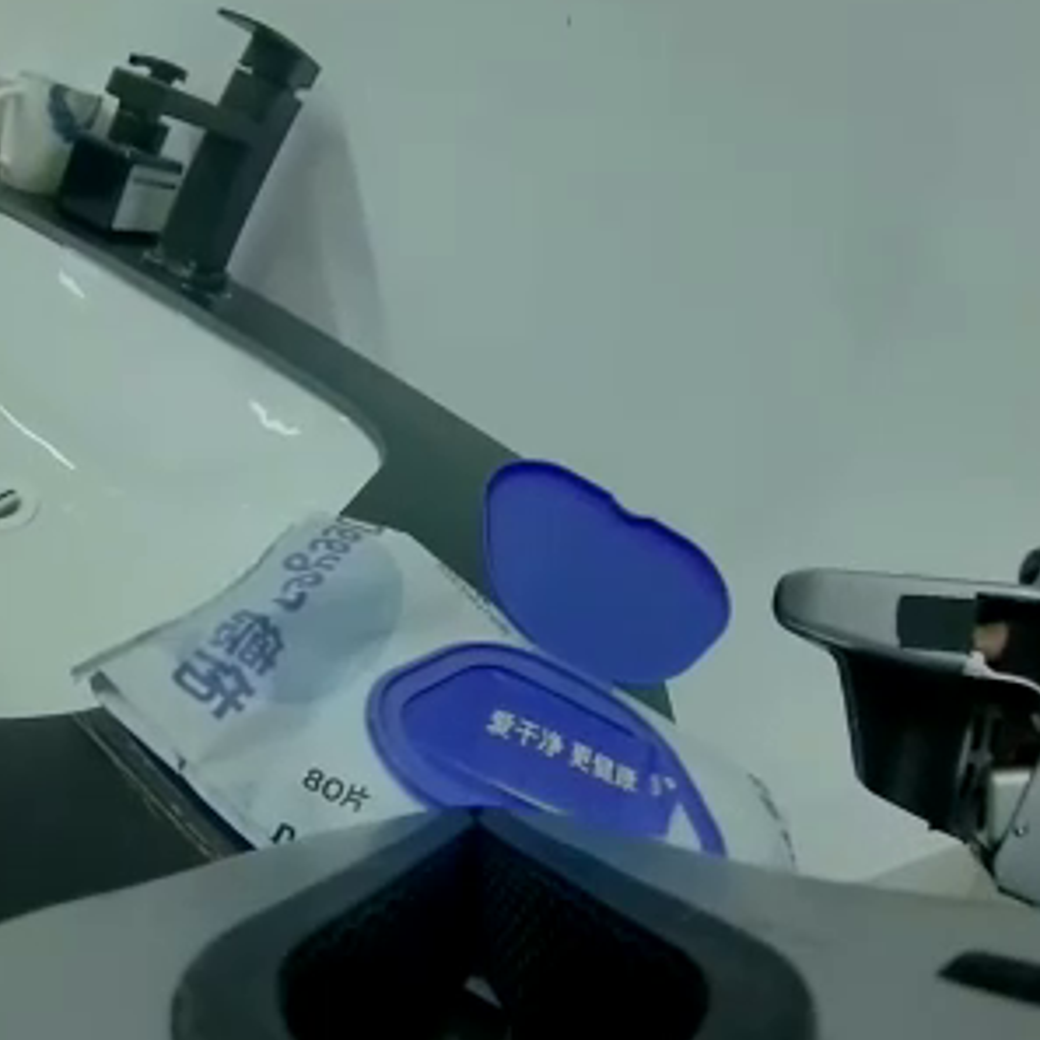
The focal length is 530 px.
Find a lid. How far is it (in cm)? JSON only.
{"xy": [600, 576], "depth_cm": 20.0}
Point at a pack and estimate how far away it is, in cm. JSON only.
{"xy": [337, 663], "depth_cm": 13.1}
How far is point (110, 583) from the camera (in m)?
0.288
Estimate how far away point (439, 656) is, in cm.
14.8
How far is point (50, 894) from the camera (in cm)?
7.6
